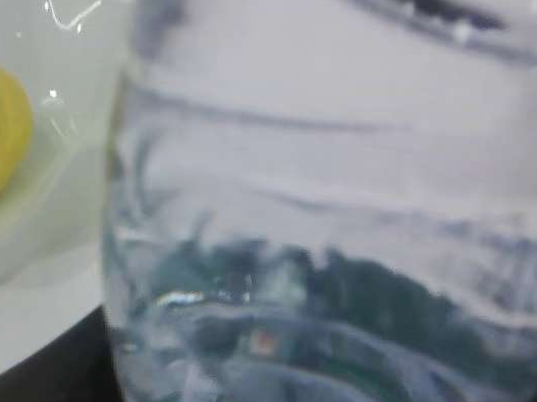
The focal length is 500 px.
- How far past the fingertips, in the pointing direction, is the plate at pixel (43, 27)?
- Roughly 7.5 in.
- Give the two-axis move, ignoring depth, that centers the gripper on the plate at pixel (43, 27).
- 5.4 in to the left, 1.9 in up.
